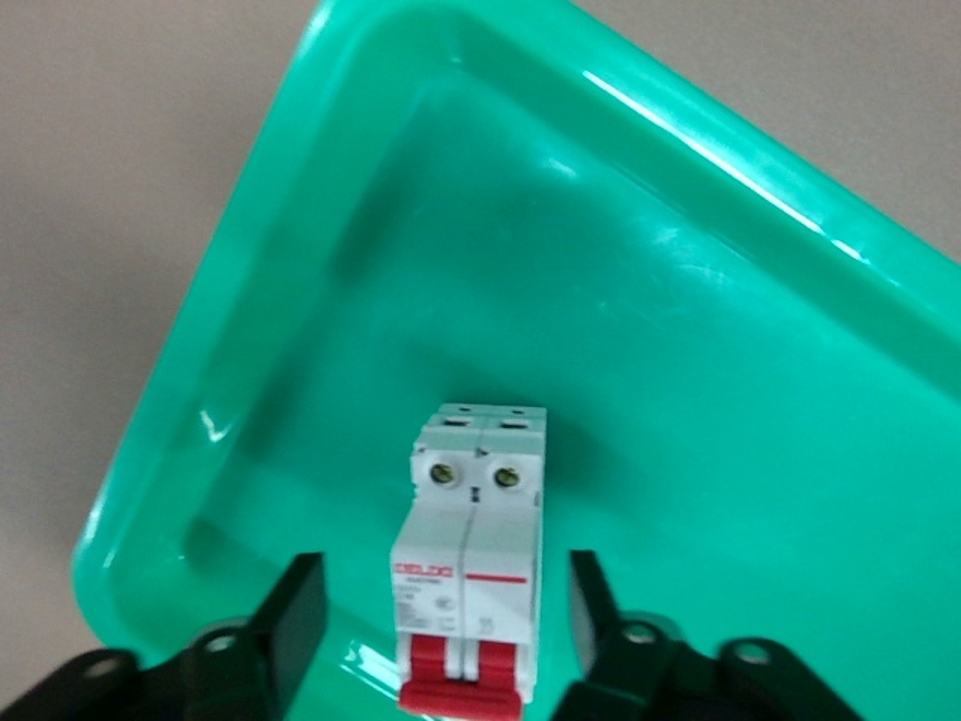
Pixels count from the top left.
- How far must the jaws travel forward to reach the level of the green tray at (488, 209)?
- Approximately 2.7 cm.
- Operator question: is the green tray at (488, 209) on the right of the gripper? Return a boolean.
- True
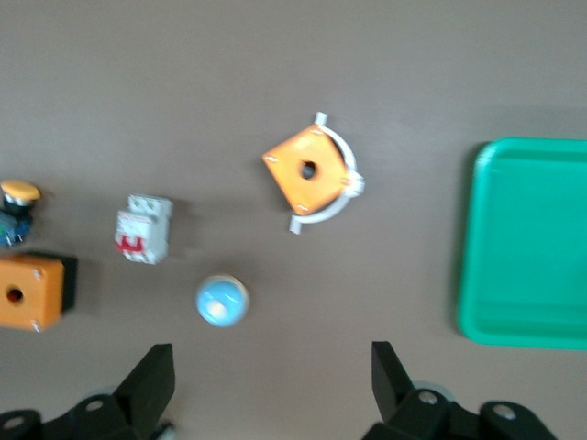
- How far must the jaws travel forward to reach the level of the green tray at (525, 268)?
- Approximately 29.7 cm.
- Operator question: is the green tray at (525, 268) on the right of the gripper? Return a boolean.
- True
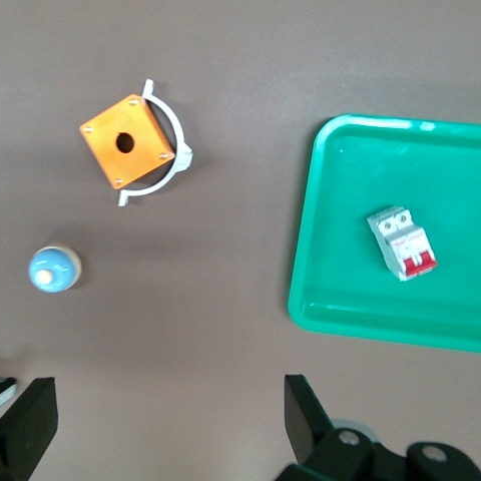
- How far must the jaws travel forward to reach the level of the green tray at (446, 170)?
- Approximately 29.0 cm.
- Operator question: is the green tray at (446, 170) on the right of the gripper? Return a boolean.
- True
